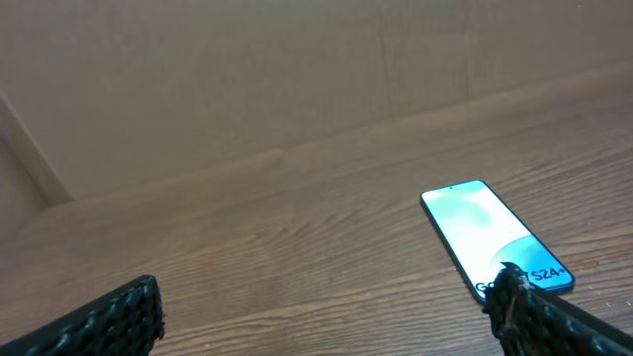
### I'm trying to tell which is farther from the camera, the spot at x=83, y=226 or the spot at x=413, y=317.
the spot at x=83, y=226

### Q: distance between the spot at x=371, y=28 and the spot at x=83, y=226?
~589 mm

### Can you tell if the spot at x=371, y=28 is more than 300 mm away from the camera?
yep

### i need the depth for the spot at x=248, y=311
~308 mm

